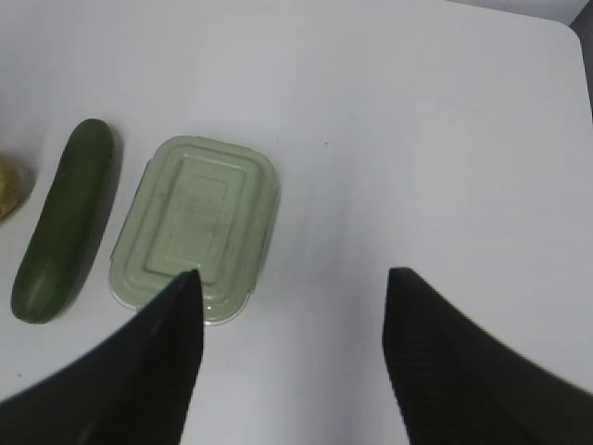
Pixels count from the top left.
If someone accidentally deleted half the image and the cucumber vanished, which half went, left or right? Left.
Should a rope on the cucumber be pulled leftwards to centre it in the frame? No.
